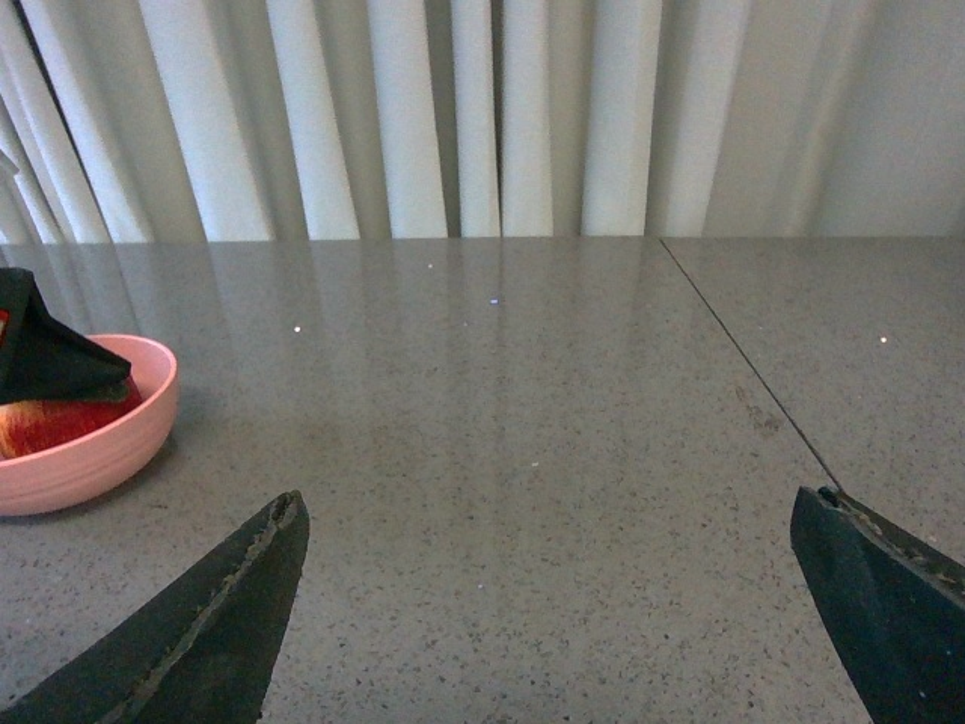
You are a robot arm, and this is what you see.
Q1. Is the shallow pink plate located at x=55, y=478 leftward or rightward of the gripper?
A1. Left

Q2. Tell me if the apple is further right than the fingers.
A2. Nope

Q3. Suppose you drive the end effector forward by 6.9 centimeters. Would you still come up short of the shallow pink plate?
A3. Yep

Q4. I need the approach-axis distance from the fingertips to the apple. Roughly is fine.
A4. 17 centimeters

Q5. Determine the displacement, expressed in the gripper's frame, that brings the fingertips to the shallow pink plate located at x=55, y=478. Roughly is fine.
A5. Left by 22 centimeters, down by 12 centimeters, forward by 15 centimeters

